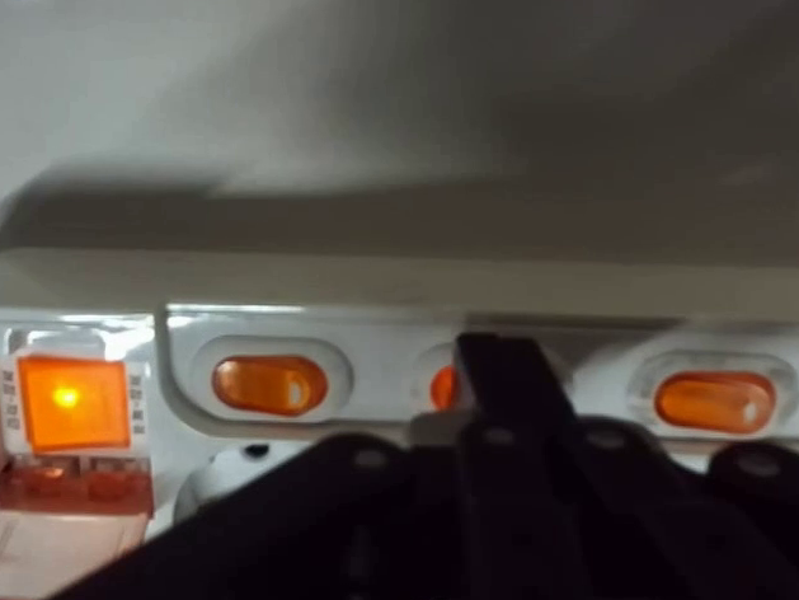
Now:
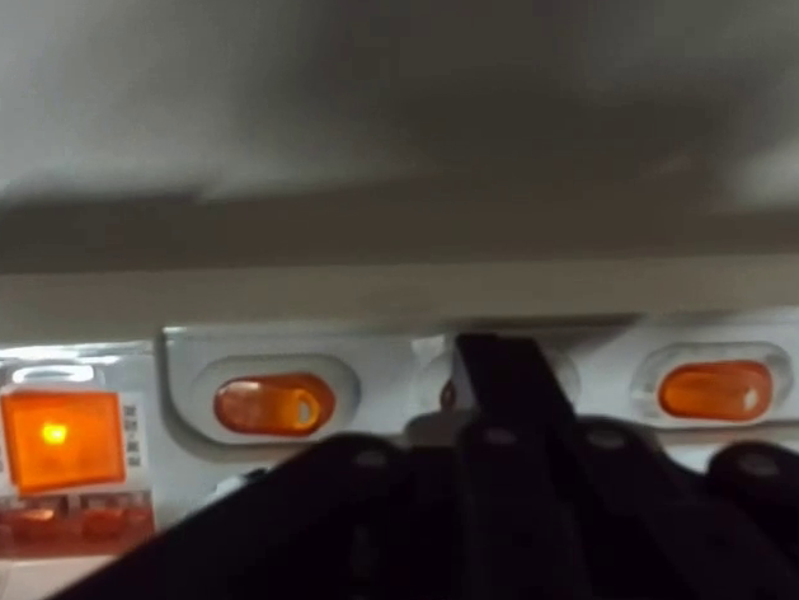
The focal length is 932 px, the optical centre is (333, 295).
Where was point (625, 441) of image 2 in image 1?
on the gripper
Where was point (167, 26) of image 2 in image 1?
[231, 89]
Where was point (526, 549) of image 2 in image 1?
on the gripper
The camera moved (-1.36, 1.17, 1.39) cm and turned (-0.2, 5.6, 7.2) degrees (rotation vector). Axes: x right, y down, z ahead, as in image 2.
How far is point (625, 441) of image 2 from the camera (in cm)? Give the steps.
Same point in image 1: it moves with the camera, so can't triangulate
Depth ≈ 12.8 cm
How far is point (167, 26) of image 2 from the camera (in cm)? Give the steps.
Same point in image 1: (231, 89)
Lens distortion: small
Corrected for the turn = (231, 89) rotated by (0.2, -5.6, -7.2) degrees = (112, 103)
Shift in y = 103 − 26 = 77 px
Pixels from centre = 103 − 295 = -192 px
Depth = (focal length × move down − pixels from centre × move ahead) / shift = (932 × 1.17 − (-192) × 1.39) / 77 = (1090.44 − (-266.88)) / 77 = 1357.32 / 77 = 17.6 cm
